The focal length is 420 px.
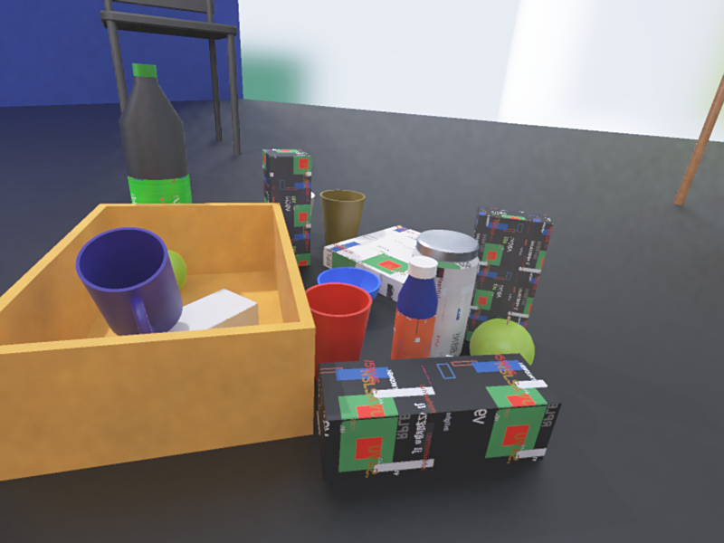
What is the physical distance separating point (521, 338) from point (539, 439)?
119 mm

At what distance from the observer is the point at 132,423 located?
34.3cm

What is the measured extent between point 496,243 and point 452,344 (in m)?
0.132

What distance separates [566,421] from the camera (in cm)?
43.7

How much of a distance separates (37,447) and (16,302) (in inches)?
4.95

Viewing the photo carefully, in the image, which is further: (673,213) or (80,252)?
(673,213)

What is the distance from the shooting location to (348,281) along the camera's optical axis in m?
0.661

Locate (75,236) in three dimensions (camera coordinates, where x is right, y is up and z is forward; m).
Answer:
(-0.340, 0.041, 0.495)

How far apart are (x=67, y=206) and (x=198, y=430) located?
860 mm

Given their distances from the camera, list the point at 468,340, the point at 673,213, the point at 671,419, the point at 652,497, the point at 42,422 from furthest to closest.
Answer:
the point at 673,213, the point at 468,340, the point at 671,419, the point at 652,497, the point at 42,422

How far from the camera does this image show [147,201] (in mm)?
635

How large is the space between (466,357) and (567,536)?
15.9 centimetres

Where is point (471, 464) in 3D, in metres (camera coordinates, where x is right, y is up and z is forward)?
(0.099, -0.174, 0.374)

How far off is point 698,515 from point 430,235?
34.7 centimetres

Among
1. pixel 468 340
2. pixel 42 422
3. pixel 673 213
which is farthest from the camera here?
pixel 673 213

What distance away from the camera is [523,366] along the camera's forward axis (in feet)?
1.324

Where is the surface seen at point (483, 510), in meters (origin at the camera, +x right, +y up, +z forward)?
(0.099, -0.194, 0.338)

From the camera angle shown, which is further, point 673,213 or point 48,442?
point 673,213

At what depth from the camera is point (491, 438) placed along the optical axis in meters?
0.364

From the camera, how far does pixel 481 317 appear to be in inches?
21.46

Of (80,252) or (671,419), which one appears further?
(671,419)

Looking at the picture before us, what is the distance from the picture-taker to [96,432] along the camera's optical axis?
1.110 ft

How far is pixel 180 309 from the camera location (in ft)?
1.519
